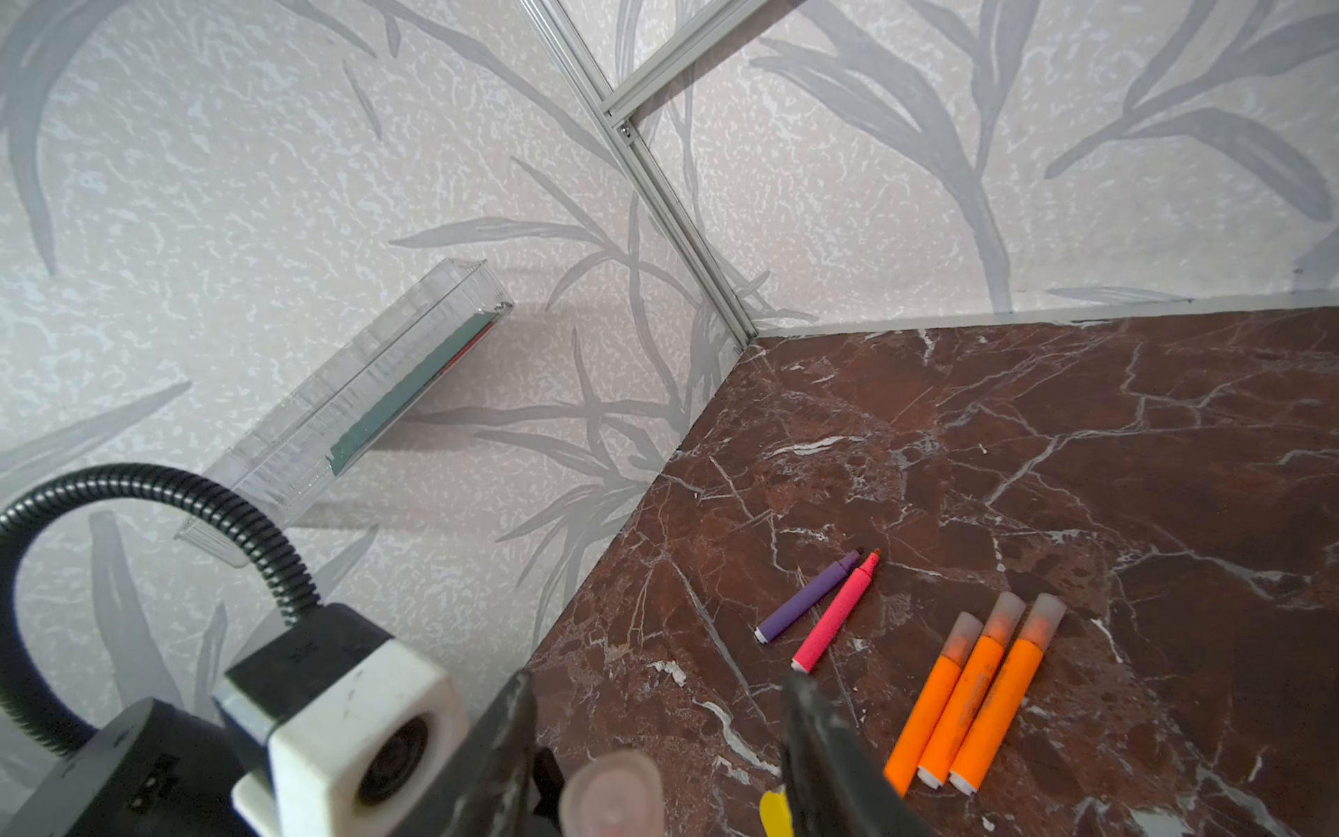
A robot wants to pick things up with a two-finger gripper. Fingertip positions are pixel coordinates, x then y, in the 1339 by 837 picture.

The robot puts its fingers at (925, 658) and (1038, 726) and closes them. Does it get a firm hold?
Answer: Yes

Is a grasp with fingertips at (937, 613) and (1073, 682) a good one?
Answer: Yes

